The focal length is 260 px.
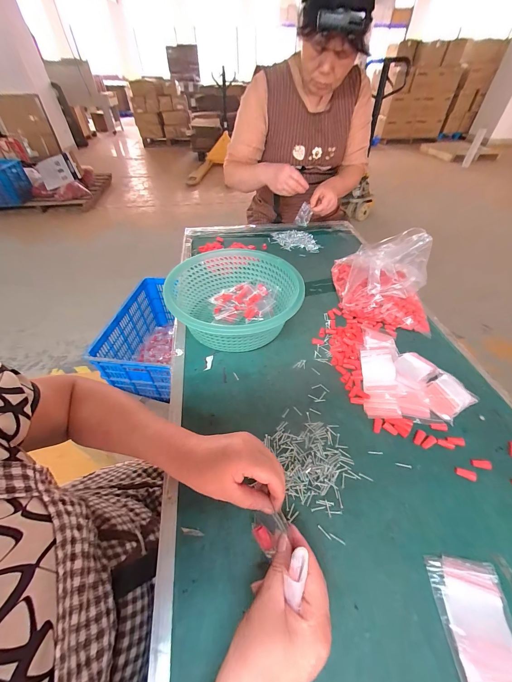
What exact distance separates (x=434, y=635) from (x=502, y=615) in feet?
0.24

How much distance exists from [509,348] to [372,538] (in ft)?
7.46

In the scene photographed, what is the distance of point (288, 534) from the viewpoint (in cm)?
26.4

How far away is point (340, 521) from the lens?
1.094 ft

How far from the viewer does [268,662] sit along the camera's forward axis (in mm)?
198

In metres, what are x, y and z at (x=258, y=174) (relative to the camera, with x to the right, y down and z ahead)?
(0.008, -0.537, 0.843)

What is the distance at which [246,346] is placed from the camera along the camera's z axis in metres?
0.52

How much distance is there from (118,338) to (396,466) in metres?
1.32

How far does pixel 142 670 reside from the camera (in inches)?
10.68

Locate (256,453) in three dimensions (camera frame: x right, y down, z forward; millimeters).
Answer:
(0, 117, 271)

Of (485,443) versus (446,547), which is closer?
(446,547)

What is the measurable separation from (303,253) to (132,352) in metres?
1.09

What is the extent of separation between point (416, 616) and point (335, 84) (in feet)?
4.04

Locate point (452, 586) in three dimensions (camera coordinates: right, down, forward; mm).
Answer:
(216, 270, 287)

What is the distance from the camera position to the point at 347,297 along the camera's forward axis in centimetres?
62.4

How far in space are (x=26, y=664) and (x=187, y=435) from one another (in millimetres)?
183

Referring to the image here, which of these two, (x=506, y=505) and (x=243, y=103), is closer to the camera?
(x=506, y=505)

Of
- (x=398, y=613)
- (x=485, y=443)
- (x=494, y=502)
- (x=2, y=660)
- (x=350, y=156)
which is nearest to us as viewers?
(x=2, y=660)

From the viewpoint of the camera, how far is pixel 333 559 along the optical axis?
1.008ft

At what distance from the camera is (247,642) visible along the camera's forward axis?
0.683ft

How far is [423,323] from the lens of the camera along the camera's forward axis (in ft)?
1.94

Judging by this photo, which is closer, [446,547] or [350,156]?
[446,547]

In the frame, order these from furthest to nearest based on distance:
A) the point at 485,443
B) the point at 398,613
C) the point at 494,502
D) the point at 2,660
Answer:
the point at 485,443
the point at 494,502
the point at 398,613
the point at 2,660
